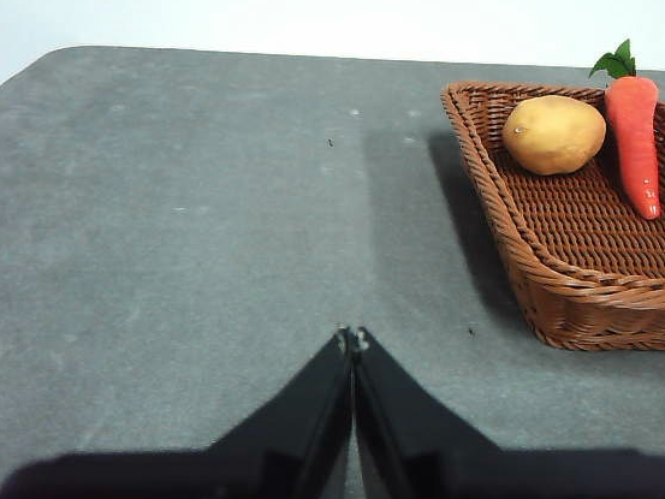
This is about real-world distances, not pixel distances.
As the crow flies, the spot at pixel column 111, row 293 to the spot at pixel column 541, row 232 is 27.4 cm.
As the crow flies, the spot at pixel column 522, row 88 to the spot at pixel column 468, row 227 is 15.6 cm.
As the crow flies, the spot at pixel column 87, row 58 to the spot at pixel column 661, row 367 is 65.4 cm.
